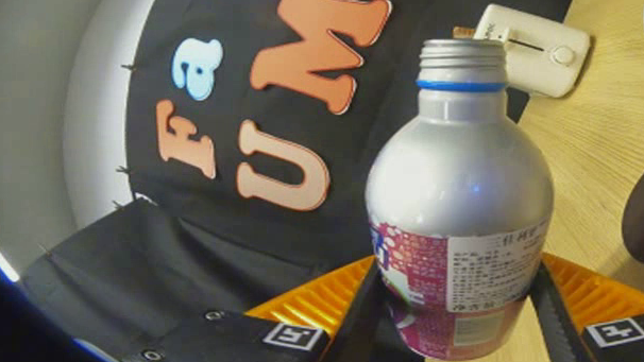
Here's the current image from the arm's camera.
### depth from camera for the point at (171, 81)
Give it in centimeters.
about 100.0 centimeters

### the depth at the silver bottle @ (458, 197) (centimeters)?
about 9.0 centimeters

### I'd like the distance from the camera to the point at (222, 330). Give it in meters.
about 0.090 meters

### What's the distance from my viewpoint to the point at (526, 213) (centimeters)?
about 8.8 centimeters

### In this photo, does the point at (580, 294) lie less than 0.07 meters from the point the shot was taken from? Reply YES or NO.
NO

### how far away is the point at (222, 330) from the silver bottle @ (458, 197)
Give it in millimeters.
about 82 millimeters

